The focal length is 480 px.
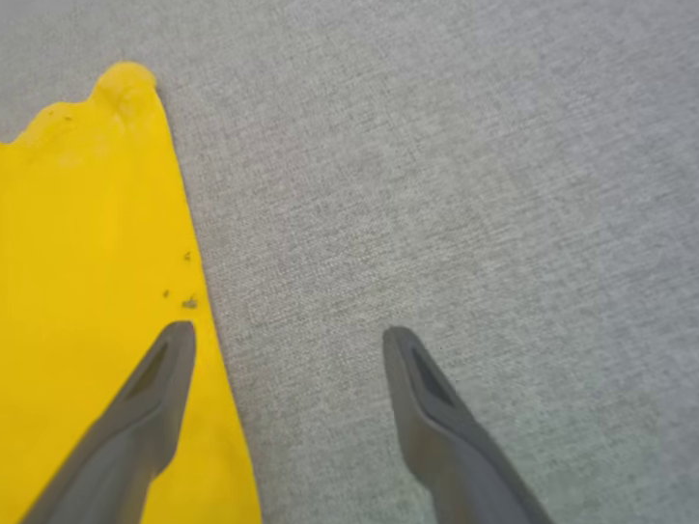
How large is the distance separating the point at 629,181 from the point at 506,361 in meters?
0.06

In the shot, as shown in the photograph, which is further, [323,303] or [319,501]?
[323,303]

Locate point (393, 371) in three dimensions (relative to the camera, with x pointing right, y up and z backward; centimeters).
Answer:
(0.9, -2.2, -9.8)

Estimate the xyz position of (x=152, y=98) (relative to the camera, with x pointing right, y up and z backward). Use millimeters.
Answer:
(-72, 60, -170)

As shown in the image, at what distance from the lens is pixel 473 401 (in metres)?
0.11

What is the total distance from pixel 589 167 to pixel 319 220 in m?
0.07

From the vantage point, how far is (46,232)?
14.9 centimetres

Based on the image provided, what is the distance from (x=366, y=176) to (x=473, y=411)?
0.07m

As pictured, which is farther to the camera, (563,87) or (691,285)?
(563,87)

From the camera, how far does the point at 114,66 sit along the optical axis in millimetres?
194

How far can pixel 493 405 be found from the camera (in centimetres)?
11.4

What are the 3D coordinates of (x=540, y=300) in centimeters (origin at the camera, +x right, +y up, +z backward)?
(4.5, -1.0, -12.3)

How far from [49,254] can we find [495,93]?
0.15 metres

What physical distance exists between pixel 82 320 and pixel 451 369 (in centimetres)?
10.3

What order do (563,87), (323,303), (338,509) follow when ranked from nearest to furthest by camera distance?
(338,509)
(323,303)
(563,87)

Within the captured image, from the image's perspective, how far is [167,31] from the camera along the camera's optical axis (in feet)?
0.65

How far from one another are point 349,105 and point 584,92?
66mm

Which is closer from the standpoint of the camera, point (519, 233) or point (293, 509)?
point (293, 509)

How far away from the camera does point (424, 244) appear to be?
0.13m

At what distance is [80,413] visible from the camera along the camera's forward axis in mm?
119

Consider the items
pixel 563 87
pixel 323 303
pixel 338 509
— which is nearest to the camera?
pixel 338 509

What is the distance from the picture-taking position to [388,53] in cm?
16.7

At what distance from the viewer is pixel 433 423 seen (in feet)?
0.27
